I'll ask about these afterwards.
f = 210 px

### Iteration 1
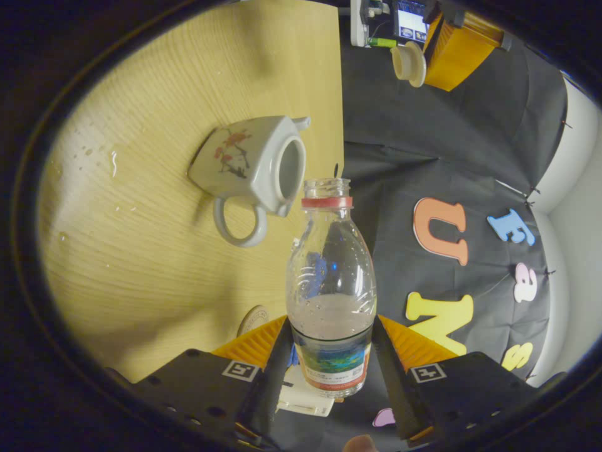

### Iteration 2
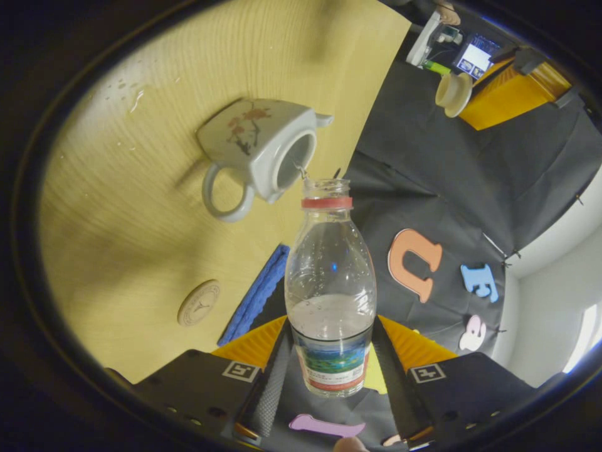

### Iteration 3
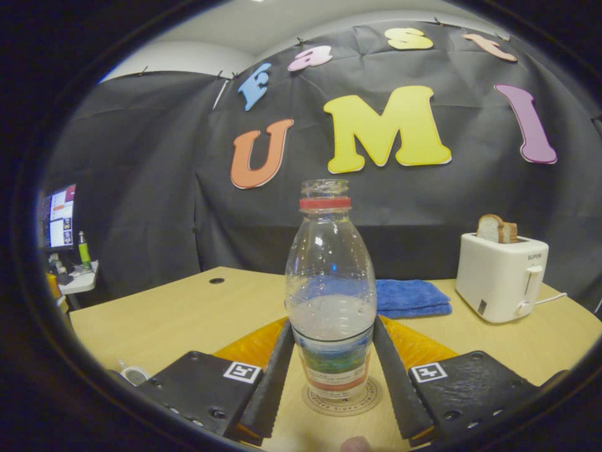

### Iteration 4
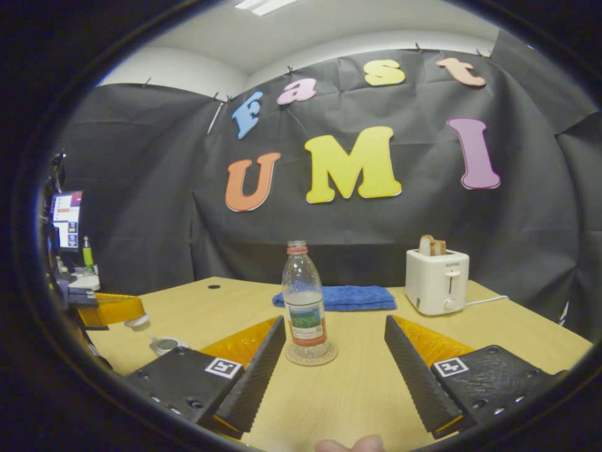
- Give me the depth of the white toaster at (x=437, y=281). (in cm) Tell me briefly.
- Approximately 33.8 cm.
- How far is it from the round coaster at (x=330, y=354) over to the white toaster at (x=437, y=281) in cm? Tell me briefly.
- 27.9 cm
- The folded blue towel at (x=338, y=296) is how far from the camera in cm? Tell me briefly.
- 53.1 cm or so.
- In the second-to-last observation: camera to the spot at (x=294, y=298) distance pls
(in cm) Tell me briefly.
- Around 10.6 cm.
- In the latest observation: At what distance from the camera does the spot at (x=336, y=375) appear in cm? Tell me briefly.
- I'd estimate 21.6 cm.
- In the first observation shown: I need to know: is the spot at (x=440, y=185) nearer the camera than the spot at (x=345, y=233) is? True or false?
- False.
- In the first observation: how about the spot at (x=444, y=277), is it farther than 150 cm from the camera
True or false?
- False.
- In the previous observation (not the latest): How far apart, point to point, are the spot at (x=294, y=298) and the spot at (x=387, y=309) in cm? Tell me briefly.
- That's roughly 30.7 cm.
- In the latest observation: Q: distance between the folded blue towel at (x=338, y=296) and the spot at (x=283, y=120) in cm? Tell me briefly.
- It comes to 97.7 cm.
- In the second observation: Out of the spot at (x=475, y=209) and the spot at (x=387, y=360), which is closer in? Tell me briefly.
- It looks like the spot at (x=387, y=360) is nearer.
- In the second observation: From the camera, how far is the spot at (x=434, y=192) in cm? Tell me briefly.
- Maybe 97.6 cm.
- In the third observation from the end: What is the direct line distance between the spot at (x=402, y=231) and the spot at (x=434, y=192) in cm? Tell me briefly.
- 43.6 cm
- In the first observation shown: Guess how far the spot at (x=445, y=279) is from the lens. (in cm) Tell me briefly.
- 59.5 cm or so.
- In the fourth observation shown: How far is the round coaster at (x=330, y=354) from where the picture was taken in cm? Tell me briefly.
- It's roughly 27.7 cm from the lens.
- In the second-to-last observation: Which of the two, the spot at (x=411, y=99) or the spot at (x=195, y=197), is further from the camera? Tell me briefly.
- The spot at (x=195, y=197) lies farther out.
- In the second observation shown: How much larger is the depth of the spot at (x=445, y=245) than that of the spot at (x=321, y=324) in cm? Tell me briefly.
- Approximately 75.8 cm.
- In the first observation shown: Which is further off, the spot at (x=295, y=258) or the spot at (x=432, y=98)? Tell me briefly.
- I think the spot at (x=432, y=98).
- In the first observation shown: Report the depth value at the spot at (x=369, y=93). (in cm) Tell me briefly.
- Depth: 70.6 cm.
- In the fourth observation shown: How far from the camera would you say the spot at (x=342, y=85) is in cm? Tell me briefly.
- About 78.0 cm from the camera.
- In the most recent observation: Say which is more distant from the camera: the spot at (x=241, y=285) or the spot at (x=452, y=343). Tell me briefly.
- The spot at (x=241, y=285) is further.
